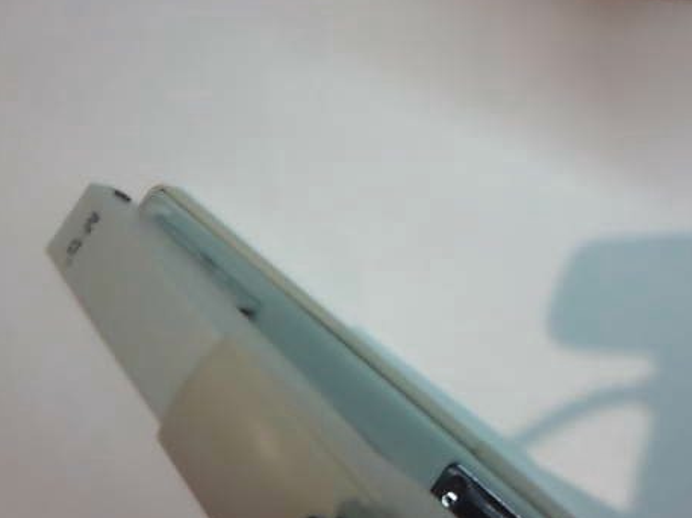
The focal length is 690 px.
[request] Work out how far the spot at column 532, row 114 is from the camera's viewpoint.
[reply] Roughly 17 cm.
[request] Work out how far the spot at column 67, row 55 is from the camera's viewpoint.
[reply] Roughly 26 cm.
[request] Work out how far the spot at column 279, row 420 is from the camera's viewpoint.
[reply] Roughly 12 cm.
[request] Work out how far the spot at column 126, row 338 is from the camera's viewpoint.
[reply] Roughly 15 cm.
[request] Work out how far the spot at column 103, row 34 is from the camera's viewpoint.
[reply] Roughly 25 cm.
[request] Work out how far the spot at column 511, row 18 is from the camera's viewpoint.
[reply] Roughly 17 cm.
